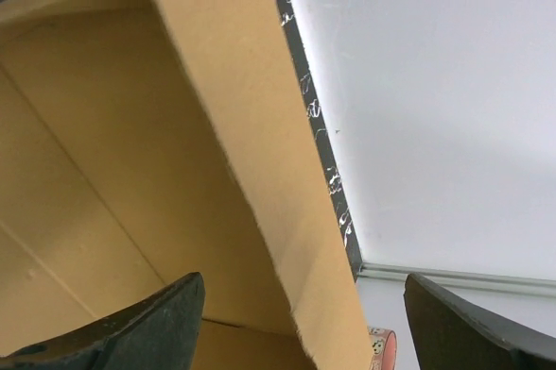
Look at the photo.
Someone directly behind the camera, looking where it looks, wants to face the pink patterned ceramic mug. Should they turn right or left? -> Right
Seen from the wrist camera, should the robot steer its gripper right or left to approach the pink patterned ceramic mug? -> Right
